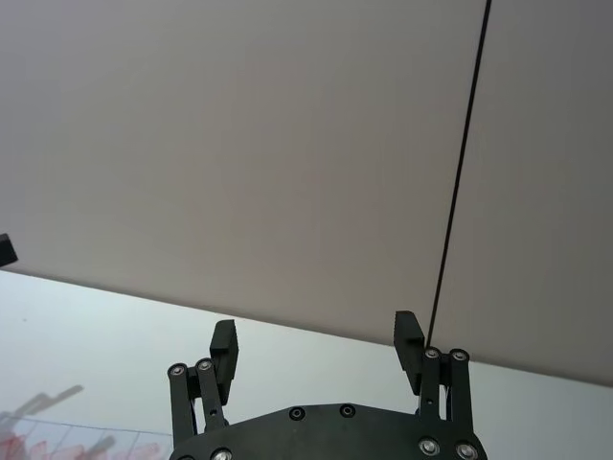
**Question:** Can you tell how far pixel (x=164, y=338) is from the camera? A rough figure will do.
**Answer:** It's 0.43 m away.

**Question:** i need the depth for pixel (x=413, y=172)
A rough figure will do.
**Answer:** About 0.42 m from the camera.

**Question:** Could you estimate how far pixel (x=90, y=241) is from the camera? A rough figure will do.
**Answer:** Looks like 0.56 m.

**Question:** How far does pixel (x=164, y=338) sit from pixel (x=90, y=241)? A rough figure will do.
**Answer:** Just about 0.23 m.

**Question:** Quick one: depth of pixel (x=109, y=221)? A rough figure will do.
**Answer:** Pixel (x=109, y=221) sits about 0.54 m away.

